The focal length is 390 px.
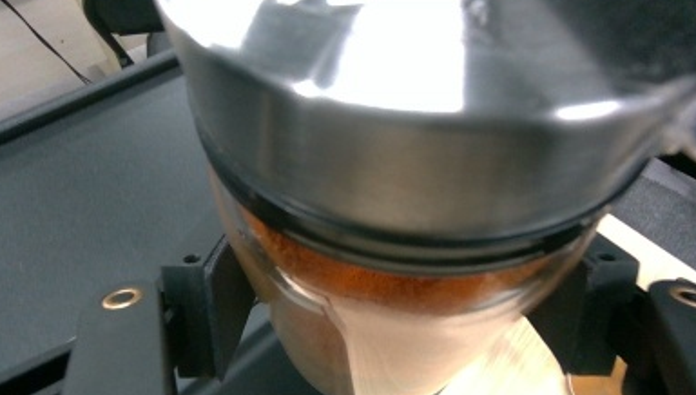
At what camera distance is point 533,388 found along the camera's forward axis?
40.1cm

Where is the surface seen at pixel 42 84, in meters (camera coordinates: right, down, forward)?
(-1.117, -0.414, 1.404)

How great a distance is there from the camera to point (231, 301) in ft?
0.263

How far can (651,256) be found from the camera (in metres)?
0.527

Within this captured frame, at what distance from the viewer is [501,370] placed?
410 millimetres

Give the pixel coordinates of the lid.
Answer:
(412, 144)

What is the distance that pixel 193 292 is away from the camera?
0.072m

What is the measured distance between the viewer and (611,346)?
7.5 cm

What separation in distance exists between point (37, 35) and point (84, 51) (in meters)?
0.144

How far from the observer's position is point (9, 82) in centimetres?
133.9

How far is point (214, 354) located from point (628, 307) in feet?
0.254

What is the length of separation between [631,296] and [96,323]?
0.303 ft

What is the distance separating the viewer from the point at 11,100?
4.511ft

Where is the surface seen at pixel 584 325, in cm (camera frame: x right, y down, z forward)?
(4.4, 2.4, 7.4)
